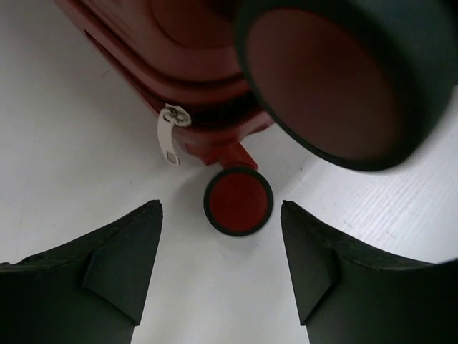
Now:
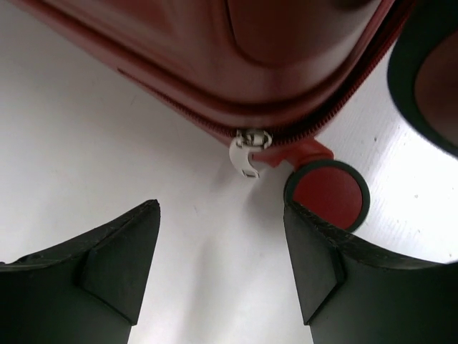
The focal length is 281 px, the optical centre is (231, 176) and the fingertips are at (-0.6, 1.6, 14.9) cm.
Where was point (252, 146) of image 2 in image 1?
[175, 120]
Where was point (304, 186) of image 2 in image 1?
[223, 185]
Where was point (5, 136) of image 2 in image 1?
out of view
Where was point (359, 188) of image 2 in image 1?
[266, 197]
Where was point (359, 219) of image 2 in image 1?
[260, 223]
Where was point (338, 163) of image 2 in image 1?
[256, 174]
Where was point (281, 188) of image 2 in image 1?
[206, 184]
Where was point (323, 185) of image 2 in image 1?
[238, 188]
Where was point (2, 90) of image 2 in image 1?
out of view
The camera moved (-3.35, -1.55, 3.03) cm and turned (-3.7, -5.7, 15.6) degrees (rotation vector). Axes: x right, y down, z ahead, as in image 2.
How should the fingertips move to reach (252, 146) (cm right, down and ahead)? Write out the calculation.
In image 1: (175, 120)
Lens distortion: small
With the camera's turn undone = (175, 120) rotated by (3.7, 5.7, -15.6) degrees = (187, 116)
Disparity in x = 187 - 252 = -65 px
Pixels from centre = 187 - 231 = -44 px
Depth = (focal length * move right - pixels from centre * move ahead) / disparity = (281 * (-3.35) - (-44) * 3.03) / (-65) = (-941.35 - (-133.32)) / (-65) = -808.03 / (-65) = 12.4 cm
Right of the camera = (x - centre x) * depth / focal length = (252 - 231) * 12.4 / 281 = 0.9 cm
Down from the camera = (y - centre y) * depth / focal length = (146 - 176) * 12.4 / 281 = -1.3 cm
Offset = (right, down, depth) - fingertips = (0.9, -1.3, 12.4) - (-0.6, 1.6, 14.9) = (1.5, -2.9, -2.5) cm
Between the fingers? no
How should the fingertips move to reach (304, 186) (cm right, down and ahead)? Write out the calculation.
In image 1: (223, 185)
Lens distortion: small
With the camera's turn undone = (223, 185) rotated by (3.7, 5.7, -15.6) degrees = (251, 165)
Disparity in x = 251 - 304 = -53 px
Pixels from centre = 251 - 231 = 20 px
Depth = (focal length * move right - pixels from centre * move ahead) / disparity = (281 * (-3.35) - 20 * 3.03) / (-53) = (-941.35 - 60.6) / (-53) = -1001.95 / (-53) = 18.9 cm
Right of the camera = (x - centre x) * depth / focal length = (304 - 231) * 18.9 / 281 = 4.9 cm
Down from the camera = (y - centre y) * depth / focal length = (186 - 176) * 18.9 / 281 = 0.7 cm
Offset = (right, down, depth) - fingertips = (4.9, 0.7, 18.9) - (-0.6, 1.6, 14.9) = (5.5, -0.9, 4.0) cm
Between the fingers? no
